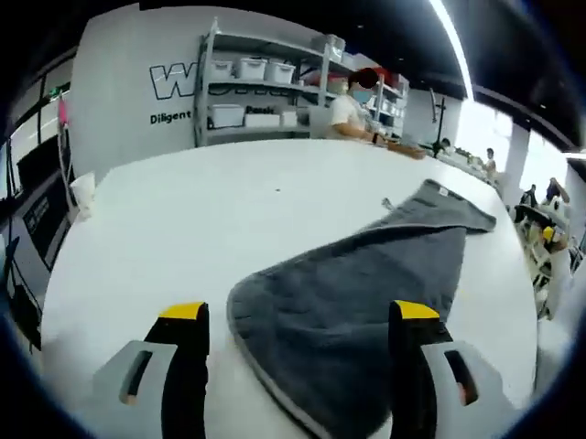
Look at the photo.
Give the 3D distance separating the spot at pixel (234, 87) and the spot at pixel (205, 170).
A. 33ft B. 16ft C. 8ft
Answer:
C. 8ft
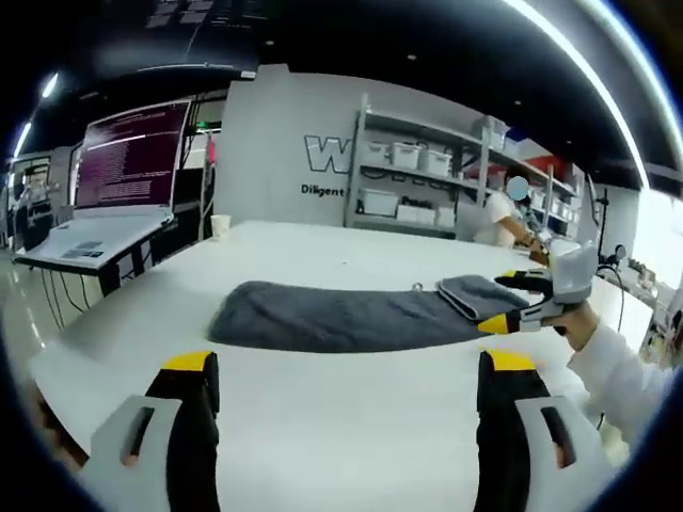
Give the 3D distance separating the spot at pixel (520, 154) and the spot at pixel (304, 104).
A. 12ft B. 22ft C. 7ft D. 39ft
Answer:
A. 12ft
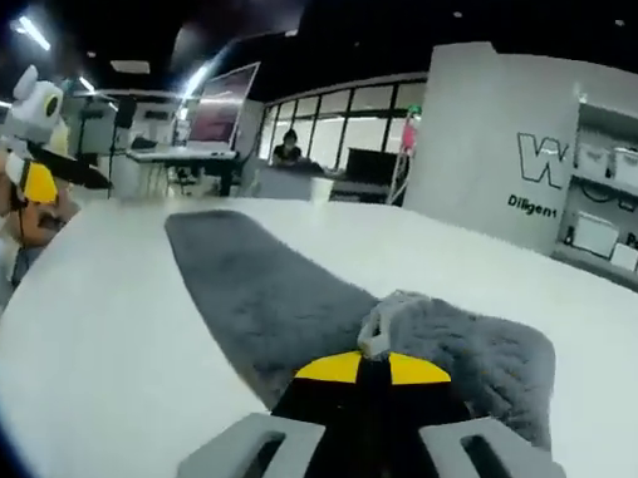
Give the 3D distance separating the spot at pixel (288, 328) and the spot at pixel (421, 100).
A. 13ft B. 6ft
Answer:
A. 13ft
